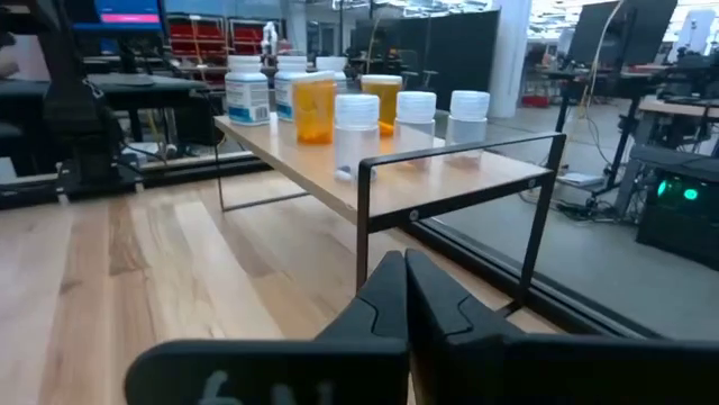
- width (the white cap at (355, 106)) (millimetres): 31
- the white cap at (355, 106) depth from viewpoint (millimetres): 261
